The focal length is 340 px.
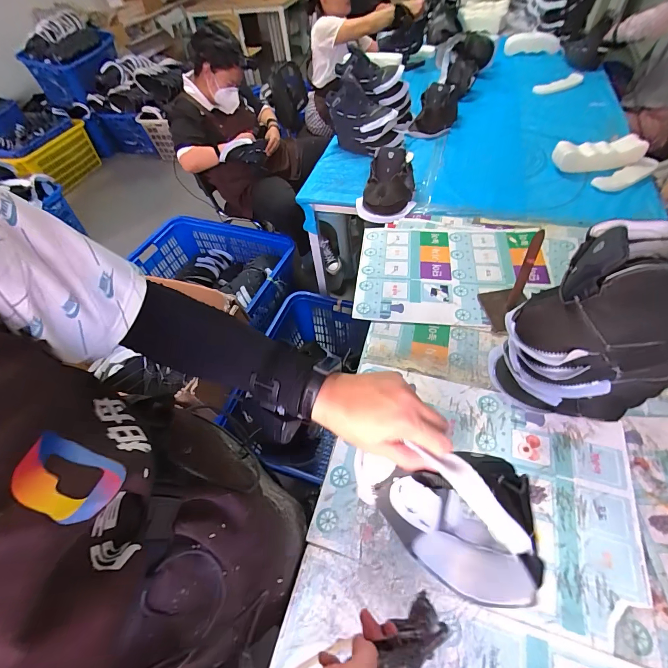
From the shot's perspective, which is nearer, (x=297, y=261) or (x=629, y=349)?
(x=629, y=349)

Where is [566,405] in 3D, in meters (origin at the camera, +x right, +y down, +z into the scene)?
(0.462, 0.143, 0.678)

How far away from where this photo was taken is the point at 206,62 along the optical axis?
1418 millimetres

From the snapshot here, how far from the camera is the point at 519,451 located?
26.38 inches

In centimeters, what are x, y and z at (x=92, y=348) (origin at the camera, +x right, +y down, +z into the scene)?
(-23.6, 1.4, 33.2)

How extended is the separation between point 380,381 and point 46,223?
322 millimetres

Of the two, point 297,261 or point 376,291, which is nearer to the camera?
point 376,291

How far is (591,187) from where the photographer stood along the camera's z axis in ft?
3.864

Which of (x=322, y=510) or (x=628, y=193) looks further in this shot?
(x=628, y=193)

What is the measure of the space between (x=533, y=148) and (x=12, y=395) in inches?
70.40

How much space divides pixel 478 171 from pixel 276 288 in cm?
99.6

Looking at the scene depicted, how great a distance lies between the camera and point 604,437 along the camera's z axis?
662 millimetres

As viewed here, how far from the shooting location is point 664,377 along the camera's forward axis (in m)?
0.588

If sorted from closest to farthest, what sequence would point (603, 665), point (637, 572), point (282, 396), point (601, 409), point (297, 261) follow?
point (282, 396) < point (603, 665) < point (637, 572) < point (601, 409) < point (297, 261)

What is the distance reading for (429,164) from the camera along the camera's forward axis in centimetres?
139.3

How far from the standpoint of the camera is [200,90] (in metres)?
1.503

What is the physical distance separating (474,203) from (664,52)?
165.8cm

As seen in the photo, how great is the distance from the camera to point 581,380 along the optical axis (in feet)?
2.084

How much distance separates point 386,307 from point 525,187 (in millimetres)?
854

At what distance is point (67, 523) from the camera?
210 mm

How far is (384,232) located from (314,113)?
4.917ft

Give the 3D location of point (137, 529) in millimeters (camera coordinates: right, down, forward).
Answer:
(-183, 182, 317)

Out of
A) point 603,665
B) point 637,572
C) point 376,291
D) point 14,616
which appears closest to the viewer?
point 14,616
